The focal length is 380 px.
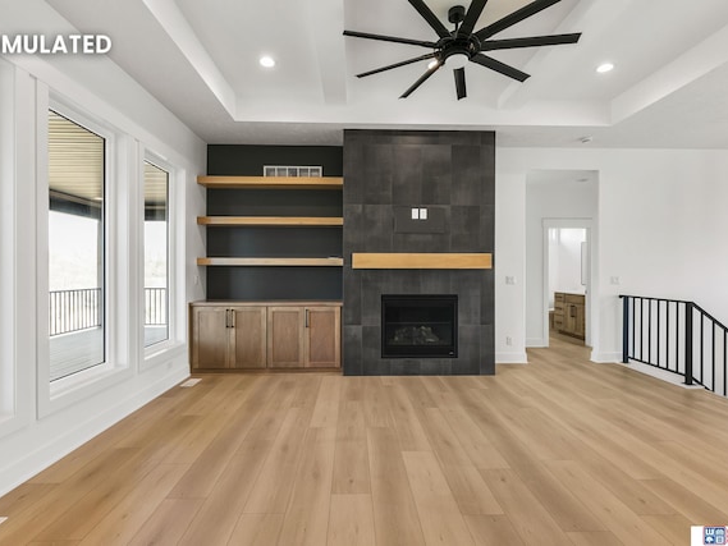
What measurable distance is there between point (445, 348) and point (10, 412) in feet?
13.1

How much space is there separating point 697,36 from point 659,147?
2517 mm

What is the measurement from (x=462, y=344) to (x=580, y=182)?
152 inches

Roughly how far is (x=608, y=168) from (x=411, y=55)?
11.7 feet

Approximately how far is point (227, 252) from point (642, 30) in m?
4.95

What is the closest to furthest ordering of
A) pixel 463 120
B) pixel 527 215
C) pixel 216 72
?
pixel 216 72
pixel 463 120
pixel 527 215

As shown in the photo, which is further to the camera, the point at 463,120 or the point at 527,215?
the point at 527,215

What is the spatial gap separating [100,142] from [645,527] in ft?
14.8

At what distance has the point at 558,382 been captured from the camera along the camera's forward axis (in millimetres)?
4395

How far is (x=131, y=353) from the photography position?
3405 mm

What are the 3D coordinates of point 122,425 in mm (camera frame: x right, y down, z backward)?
(-1975, 1241, -3095)

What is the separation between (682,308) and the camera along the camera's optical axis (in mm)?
5363

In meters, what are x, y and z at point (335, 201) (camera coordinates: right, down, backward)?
(-0.40, -1.00, -5.33)

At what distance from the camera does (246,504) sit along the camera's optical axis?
204 centimetres

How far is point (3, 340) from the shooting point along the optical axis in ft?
7.19

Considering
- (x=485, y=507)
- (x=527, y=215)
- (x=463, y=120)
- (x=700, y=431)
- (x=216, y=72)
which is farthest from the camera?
(x=527, y=215)

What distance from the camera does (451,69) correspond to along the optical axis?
3810 millimetres

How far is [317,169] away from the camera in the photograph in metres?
5.23

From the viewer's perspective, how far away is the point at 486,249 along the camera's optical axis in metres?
4.73

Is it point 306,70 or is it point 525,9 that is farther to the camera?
point 306,70

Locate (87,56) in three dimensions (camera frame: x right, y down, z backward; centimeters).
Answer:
(-202, -158, -277)

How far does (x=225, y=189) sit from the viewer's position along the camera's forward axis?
17.3ft
